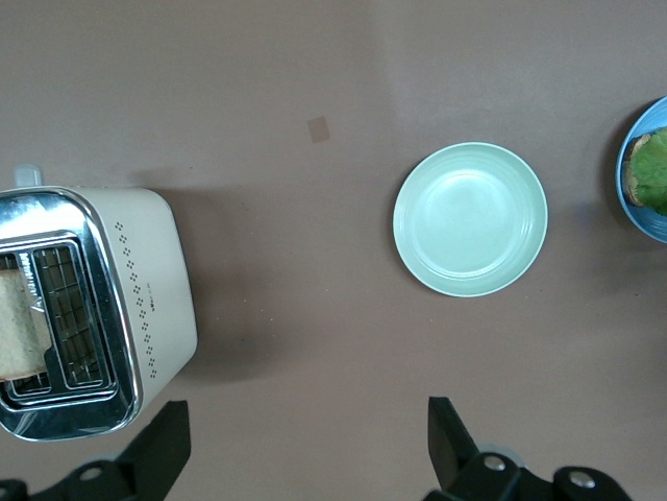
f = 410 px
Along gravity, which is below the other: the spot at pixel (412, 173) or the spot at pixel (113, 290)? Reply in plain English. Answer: The one that's lower is the spot at pixel (412, 173).
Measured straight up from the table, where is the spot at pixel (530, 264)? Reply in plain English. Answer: Measured up from the table, the spot at pixel (530, 264) is at 2.2 cm.
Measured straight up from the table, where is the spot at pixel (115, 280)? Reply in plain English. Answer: Measured up from the table, the spot at pixel (115, 280) is at 17.6 cm.
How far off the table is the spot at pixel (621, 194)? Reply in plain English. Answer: The spot at pixel (621, 194) is 1.6 cm above the table.
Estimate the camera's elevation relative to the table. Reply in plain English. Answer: The lens's height over the table is 54.5 cm.
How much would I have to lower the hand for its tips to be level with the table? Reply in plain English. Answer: To bring its tips level with the table, the hand must descend 39.3 cm.
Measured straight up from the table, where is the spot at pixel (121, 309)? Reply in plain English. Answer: Relative to the table, the height of the spot at pixel (121, 309) is 17.8 cm.
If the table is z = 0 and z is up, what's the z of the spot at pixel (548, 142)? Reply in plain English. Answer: Measured up from the table, the spot at pixel (548, 142) is at 0.0 cm.
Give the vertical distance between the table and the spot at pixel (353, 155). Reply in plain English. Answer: The spot at pixel (353, 155) is 0.0 cm above the table.
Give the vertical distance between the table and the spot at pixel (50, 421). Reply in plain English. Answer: Measured up from the table, the spot at pixel (50, 421) is at 17.8 cm.
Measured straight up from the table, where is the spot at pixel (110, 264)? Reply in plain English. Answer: The spot at pixel (110, 264) is 17.7 cm above the table.
